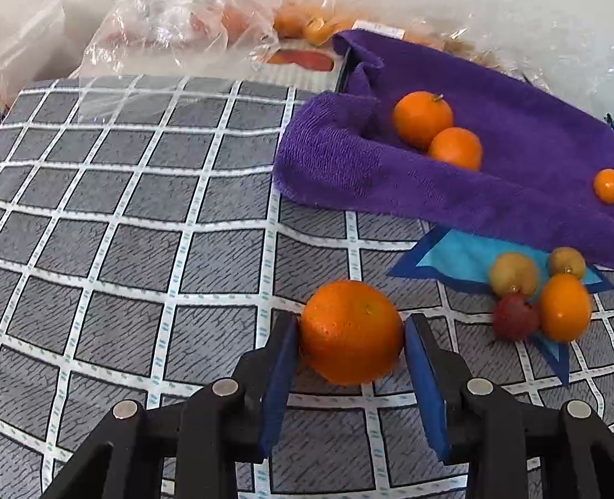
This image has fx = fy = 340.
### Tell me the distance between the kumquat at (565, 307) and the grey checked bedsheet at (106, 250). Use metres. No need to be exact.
Roughly 0.22 metres in a straight line.

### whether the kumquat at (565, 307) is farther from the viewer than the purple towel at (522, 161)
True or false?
False

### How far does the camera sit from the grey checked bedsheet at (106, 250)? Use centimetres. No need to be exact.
Close to 15 centimetres.

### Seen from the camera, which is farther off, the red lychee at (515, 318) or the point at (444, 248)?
The point at (444, 248), by depth.

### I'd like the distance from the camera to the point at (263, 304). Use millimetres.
About 137 millimetres.

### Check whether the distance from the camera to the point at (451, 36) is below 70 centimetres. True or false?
True

